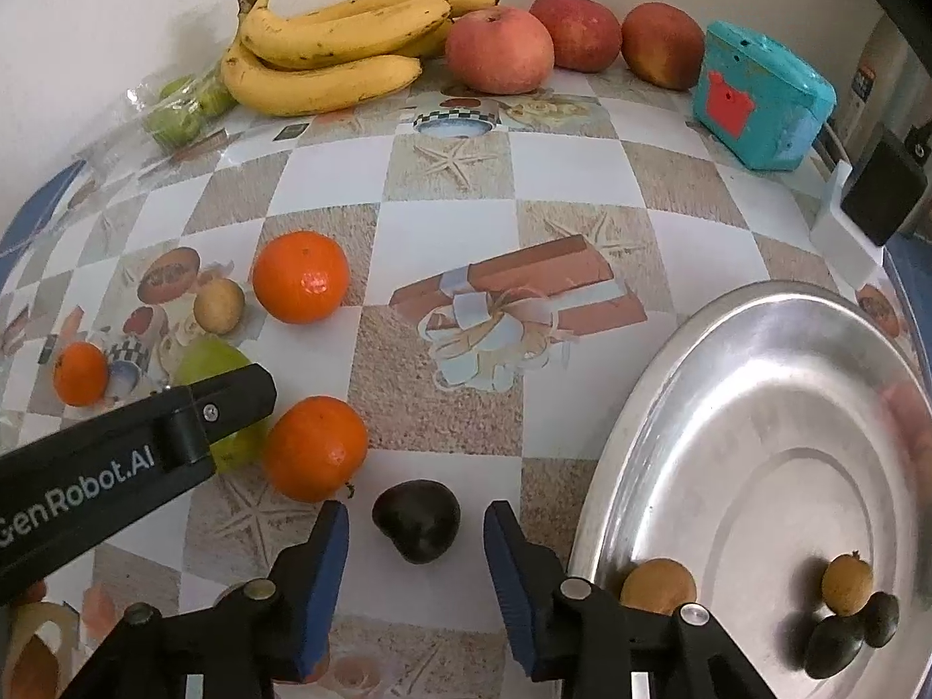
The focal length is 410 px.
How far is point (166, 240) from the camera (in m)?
0.218
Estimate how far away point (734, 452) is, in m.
0.120
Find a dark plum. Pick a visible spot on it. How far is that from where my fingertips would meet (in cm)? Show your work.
Where the fingertips would meet: pixel (415, 520), depth ≈ 12.9 cm
Dark plum: pixel (416, 520), depth ≈ 11.9 cm
Ahead = object depth - fingertip depth = 11.9 - 12.9 = -1.0 cm
Right of the fingertips ≈ 0.0 cm
Down from the fingertips ≈ -0.3 cm
Straight-line distance = √(ahead² + right² + down²) = √((-1.0)² + 0.0² + (-0.3)²) = 1.0 cm
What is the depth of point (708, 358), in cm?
11.3
